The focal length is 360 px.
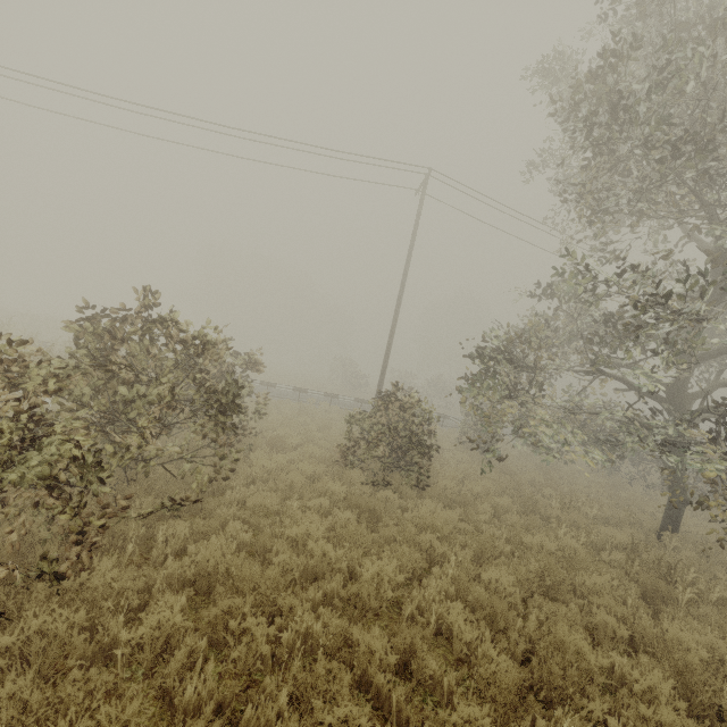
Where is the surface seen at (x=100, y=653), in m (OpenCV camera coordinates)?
(-2.61, 2.88, 3.61)

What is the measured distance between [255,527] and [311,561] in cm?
188

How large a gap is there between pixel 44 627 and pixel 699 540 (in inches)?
561

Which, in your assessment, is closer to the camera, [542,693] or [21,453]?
[542,693]

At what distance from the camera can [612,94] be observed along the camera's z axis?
24.0 feet

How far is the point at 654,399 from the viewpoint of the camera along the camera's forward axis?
1059 centimetres

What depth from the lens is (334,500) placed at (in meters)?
8.20

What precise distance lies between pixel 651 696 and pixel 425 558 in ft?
11.2

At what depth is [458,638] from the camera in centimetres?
468

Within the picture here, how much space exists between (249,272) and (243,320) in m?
7.94

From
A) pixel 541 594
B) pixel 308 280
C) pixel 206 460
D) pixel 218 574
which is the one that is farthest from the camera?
pixel 308 280

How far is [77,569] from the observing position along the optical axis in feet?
14.1

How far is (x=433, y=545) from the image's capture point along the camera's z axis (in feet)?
22.3

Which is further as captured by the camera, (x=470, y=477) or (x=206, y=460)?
(x=470, y=477)

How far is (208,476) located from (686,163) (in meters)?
10.7

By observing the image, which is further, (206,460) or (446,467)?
(446,467)

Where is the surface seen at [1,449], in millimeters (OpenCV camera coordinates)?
(-3750, 889, 3768)

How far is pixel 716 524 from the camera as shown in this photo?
13.0 metres

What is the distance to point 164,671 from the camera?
11.7 feet

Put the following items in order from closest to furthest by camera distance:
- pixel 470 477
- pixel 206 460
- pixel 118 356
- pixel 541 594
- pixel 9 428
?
pixel 9 428, pixel 118 356, pixel 541 594, pixel 206 460, pixel 470 477

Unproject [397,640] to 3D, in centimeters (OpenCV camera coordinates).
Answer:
(39, 322, 423)
